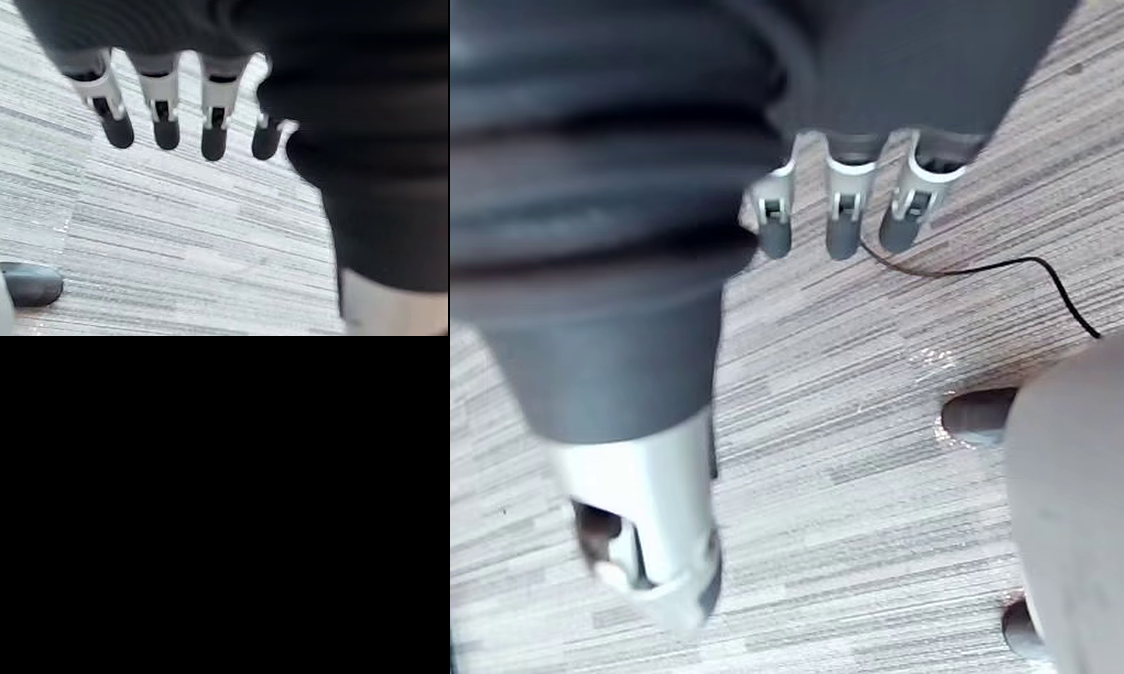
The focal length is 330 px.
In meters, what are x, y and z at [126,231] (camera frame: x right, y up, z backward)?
(-0.170, -0.111, -0.559)

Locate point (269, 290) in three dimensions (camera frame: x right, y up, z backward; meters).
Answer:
(0.093, -0.246, -0.652)

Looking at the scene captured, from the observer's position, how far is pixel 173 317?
21.87 inches

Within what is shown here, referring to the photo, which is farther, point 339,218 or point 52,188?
point 52,188

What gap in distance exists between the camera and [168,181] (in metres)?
0.619

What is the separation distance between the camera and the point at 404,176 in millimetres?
52

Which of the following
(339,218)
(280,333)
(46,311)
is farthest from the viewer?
(280,333)

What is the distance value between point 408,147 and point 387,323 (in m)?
0.029

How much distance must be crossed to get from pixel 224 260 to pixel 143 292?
16.3 cm

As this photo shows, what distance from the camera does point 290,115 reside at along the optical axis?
6.2 cm

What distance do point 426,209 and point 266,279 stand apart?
64.1 centimetres

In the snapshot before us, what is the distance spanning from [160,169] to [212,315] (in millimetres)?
288

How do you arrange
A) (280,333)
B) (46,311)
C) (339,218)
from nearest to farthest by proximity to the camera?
(339,218), (46,311), (280,333)

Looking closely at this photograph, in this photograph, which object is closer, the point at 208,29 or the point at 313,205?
the point at 208,29

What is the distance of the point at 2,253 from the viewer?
478 mm

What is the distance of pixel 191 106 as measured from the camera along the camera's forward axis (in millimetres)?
675

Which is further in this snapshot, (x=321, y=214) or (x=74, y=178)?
(x=321, y=214)

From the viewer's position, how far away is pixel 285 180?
0.731 metres

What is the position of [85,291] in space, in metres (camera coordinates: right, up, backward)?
(-0.224, -0.198, -0.507)

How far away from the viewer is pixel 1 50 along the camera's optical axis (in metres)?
0.546

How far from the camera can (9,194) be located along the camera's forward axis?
1.640 feet

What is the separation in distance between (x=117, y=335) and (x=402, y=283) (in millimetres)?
563

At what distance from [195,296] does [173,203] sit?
0.578ft
